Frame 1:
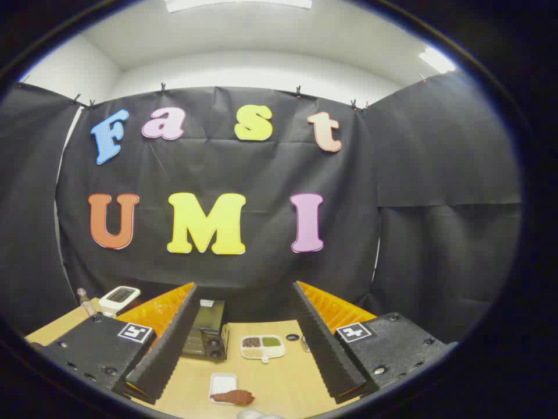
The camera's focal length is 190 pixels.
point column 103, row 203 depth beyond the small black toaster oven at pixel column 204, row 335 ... 261 mm
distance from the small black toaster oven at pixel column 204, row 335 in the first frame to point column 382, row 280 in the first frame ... 894 mm
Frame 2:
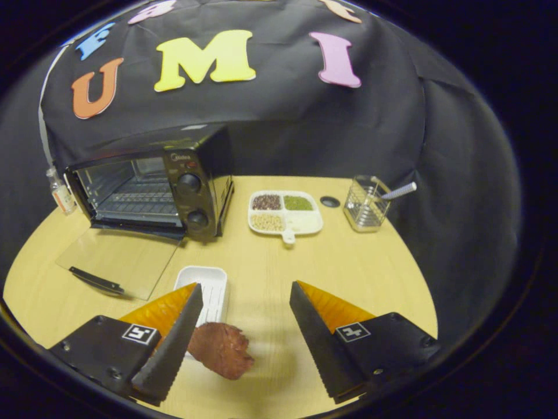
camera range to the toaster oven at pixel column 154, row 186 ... 415 mm
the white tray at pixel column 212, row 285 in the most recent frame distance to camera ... 242 mm
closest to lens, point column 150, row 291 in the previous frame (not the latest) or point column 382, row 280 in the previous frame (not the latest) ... point column 150, row 291 in the previous frame (not the latest)
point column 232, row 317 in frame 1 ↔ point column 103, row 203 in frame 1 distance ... 913 mm
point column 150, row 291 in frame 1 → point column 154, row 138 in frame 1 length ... 864 mm
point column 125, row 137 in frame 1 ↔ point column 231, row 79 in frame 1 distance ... 702 mm
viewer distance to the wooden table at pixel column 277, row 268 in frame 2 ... 296 mm
